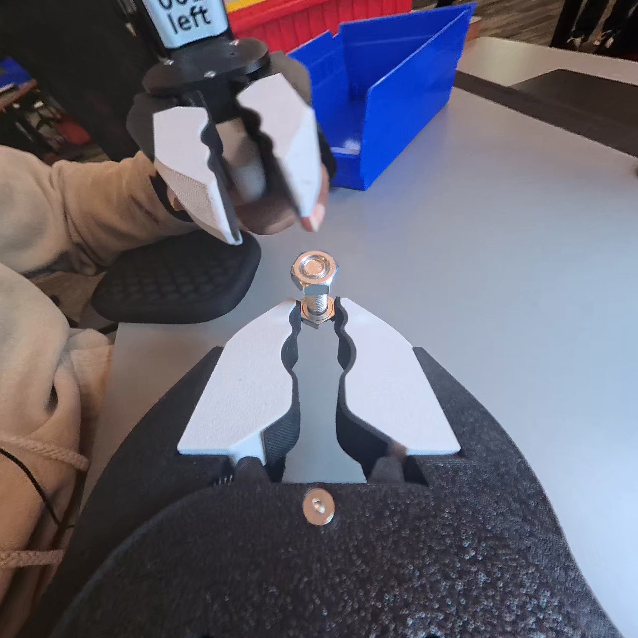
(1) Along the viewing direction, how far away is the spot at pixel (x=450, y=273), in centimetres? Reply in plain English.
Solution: The distance between the lens and the spot at pixel (x=450, y=273) is 23.4 cm.
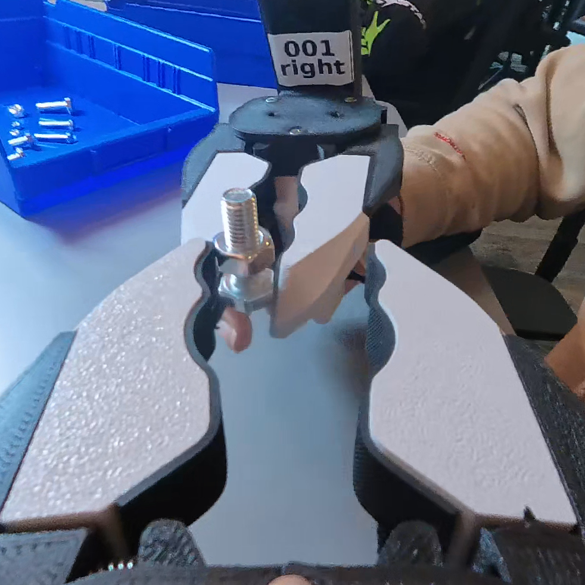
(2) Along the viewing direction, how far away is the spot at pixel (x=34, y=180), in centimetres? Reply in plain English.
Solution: The distance between the lens and the spot at pixel (x=34, y=180) is 35.5 cm.
